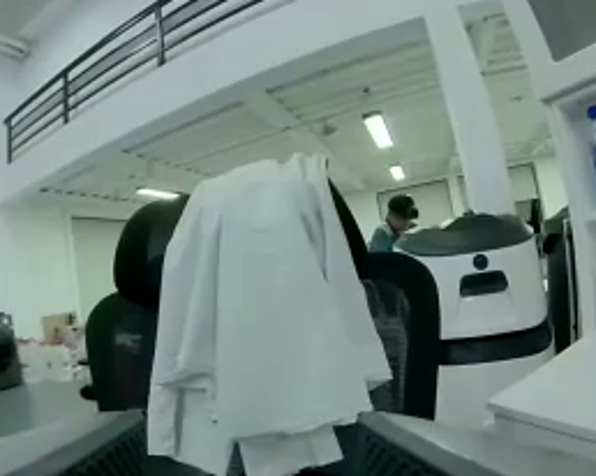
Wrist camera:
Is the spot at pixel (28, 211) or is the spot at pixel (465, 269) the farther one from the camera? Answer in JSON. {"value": "spot at pixel (28, 211)"}
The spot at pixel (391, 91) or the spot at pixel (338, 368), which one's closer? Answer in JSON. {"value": "spot at pixel (338, 368)"}
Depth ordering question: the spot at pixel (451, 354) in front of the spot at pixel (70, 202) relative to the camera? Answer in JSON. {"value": true}
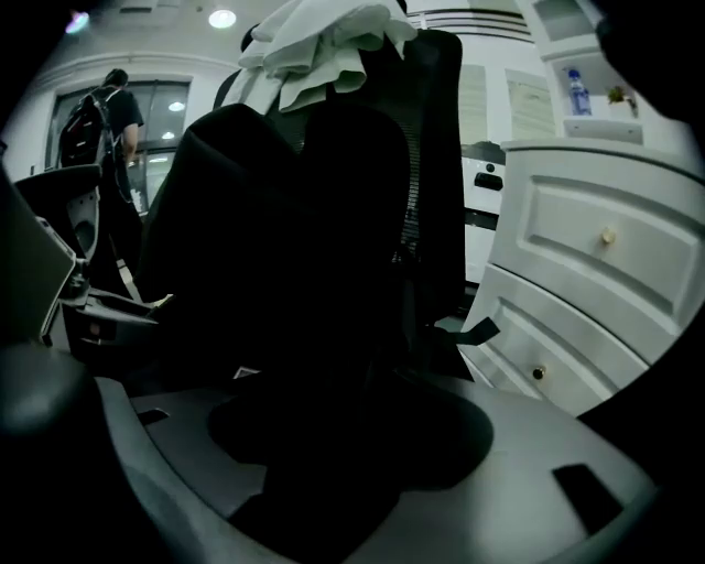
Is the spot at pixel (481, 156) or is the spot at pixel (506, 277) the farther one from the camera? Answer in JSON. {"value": "spot at pixel (481, 156)"}
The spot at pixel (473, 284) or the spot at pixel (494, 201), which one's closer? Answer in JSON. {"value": "spot at pixel (494, 201)"}
